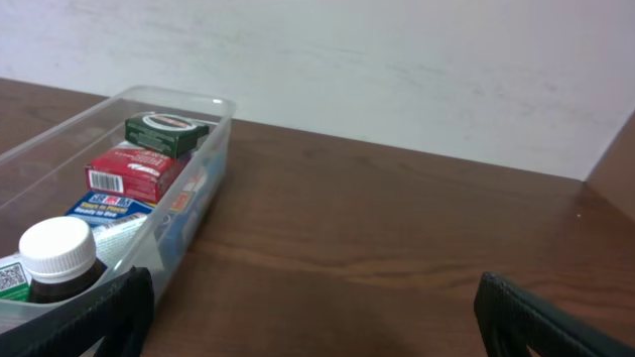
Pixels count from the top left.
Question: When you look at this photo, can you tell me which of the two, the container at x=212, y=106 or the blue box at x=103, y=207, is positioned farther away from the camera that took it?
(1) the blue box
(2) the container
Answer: 2

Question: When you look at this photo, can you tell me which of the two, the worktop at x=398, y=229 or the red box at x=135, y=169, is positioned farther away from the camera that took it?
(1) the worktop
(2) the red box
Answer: 1

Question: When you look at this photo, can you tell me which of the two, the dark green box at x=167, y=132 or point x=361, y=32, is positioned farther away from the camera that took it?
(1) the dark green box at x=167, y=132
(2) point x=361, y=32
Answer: 2

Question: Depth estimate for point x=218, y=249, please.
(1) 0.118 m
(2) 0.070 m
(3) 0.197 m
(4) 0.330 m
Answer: 4

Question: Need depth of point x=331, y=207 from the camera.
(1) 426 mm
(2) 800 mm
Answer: 1

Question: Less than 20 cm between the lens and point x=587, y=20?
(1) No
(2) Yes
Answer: 1

